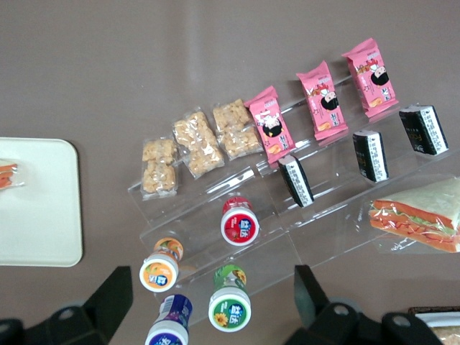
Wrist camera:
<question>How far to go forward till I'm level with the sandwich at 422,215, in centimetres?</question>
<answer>Approximately 18.9cm.</answer>
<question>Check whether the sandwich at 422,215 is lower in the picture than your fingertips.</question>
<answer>No.</answer>
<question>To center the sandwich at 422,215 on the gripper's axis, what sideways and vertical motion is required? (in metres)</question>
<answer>Right 0.246m, down 0.024m.</answer>
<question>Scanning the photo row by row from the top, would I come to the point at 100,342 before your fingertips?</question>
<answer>No.</answer>
